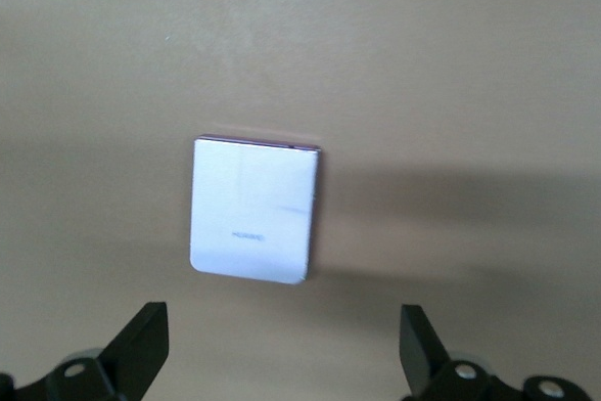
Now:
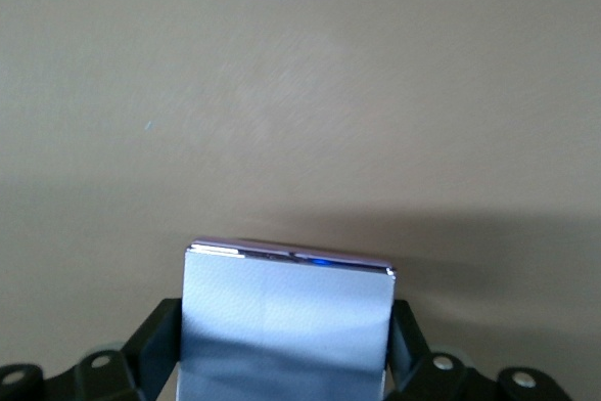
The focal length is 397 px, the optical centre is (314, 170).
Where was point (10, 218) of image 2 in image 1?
[73, 110]
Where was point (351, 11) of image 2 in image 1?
out of view
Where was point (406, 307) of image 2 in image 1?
on the gripper
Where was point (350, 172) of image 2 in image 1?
[310, 68]
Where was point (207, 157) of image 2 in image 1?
[211, 60]
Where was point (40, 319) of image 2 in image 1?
[101, 180]
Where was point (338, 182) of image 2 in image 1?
[303, 75]
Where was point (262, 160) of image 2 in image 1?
[249, 61]
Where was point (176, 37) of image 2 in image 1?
out of view
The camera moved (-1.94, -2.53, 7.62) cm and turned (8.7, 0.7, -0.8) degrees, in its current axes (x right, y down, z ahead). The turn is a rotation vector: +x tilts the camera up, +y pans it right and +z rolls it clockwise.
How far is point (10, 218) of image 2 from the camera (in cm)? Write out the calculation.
Same point in image 1: (73, 110)
Lens distortion: small
Without the rotation = (73, 110) rotated by (-8.7, -0.7, 0.8) degrees = (70, 167)
Disparity in x = 70 - 10 = 60 px
Pixels from centre = 70 - 314 = -244 px
Depth = (focal length · move right - pixels from centre · move ahead) / disparity = (397 · (-1.94) - (-244) · 7.62) / 60 = (-770.18 - (-1859.28)) / 60 = 1089.1 / 60 = 18.2 cm
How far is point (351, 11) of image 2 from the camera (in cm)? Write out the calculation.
Same point in image 1: out of view, so can't triangulate
Estimated depth ≈ 16.4 cm
